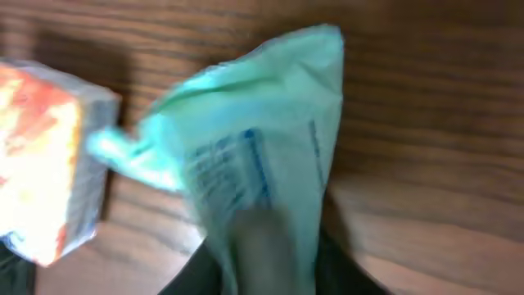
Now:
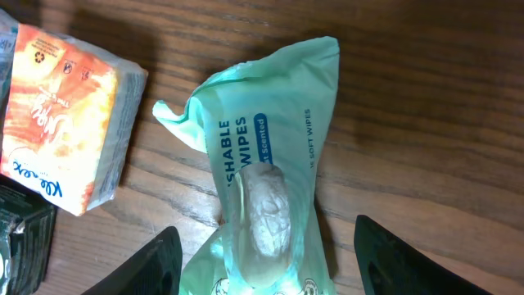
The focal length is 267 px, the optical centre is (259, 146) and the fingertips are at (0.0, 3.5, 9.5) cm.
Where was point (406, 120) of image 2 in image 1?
[420, 135]
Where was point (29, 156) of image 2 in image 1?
out of view
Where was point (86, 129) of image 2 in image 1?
[50, 167]
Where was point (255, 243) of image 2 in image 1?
out of view
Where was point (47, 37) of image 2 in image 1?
[2, 67]
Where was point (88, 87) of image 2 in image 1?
[48, 121]
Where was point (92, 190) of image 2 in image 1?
[66, 233]
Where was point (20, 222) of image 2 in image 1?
out of view
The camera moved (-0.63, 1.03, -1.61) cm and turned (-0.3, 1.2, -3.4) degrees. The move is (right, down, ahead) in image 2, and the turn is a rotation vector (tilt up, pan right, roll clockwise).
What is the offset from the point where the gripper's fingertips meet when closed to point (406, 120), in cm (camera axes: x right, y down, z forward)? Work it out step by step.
Match in image 1: (420, 135)
Lens distortion: small
Corrected for the turn = (420, 135) rotated by (0.3, -1.2, 3.4) degrees = (413, 143)
Shift in y = 143 - 120 = 23 px
Pixels from centre = 143 - 146 = -3 px
Depth = (focal length × move down - pixels from centre × move ahead) / shift = (267 × 1.03 - (-3) × (-1.61)) / 23 = (275.01 - 4.83) / 23 = 270.18 / 23 = 11.7 cm
Right of the camera = (x - centre x) × depth / focal length = (406 - 259) × 11.7 / 267 = 6.4 cm
Down from the camera = (y - centre y) × depth / focal length = (120 - 146) × 11.7 / 267 = -1.1 cm
Offset = (right, down, depth) - fingertips = (6.4, -1.1, 11.7) - (0.0, 3.5, 9.5) = (6.4, -4.6, 2.2) cm
Is that point where the fingertips would close? no
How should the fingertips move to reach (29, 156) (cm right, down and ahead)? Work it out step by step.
Match in image 1: out of view, so can't triangulate
Estimated depth ≈ 11.8 cm
Right of the camera = (x - centre x) × depth / focal length = (29 - 259) × 11.8 / 267 = -10.2 cm
Down from the camera = (y - centre y) × depth / focal length = (156 - 146) × 11.8 / 267 = 0.4 cm
Offset = (right, down, depth) - fingertips = (-10.2, 0.4, 11.8) - (0.0, 3.5, 9.5) = (-10.2, -3.1, 2.3) cm
Is that point where the fingertips would close? no
